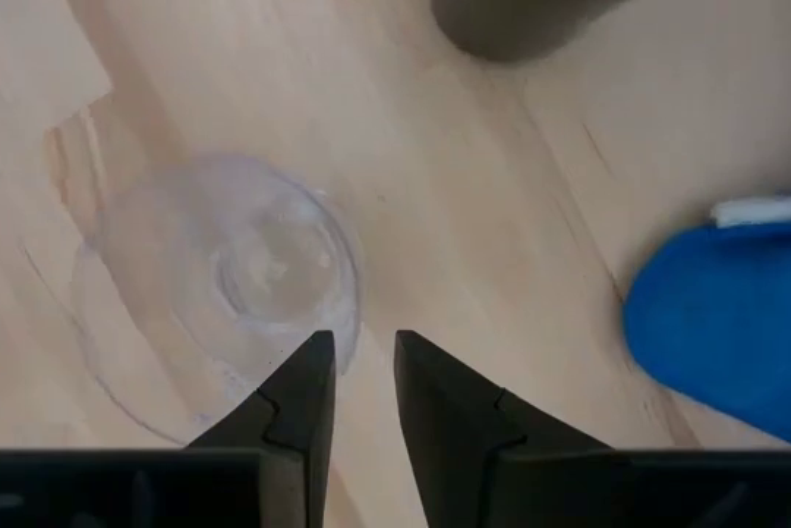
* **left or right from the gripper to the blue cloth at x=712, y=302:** Right.
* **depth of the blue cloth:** 166 mm.
